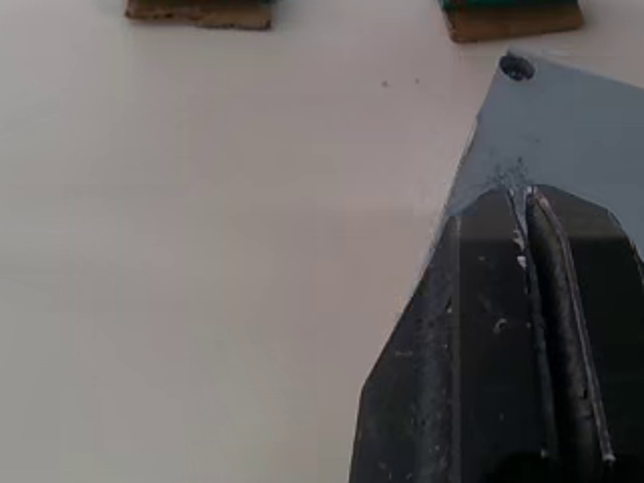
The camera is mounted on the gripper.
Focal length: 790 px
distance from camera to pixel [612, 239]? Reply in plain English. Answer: The camera's distance to pixel [612, 239] comes out to 0.075 meters.
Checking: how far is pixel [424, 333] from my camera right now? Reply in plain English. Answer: From the viewpoint of this photo, pixel [424, 333] is 0.068 meters away.
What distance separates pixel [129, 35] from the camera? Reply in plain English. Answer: Pixel [129, 35] appears at a camera distance of 0.229 meters.
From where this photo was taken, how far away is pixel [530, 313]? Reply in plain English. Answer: From the viewpoint of this photo, pixel [530, 313] is 0.069 meters away.
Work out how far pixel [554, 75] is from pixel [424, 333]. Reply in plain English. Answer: Straight-line distance, pixel [554, 75] to pixel [424, 333]: 0.100 meters.
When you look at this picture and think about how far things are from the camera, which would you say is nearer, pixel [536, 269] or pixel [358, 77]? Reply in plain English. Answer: Measured from the camera, the closer of pixel [536, 269] and pixel [358, 77] is pixel [536, 269].
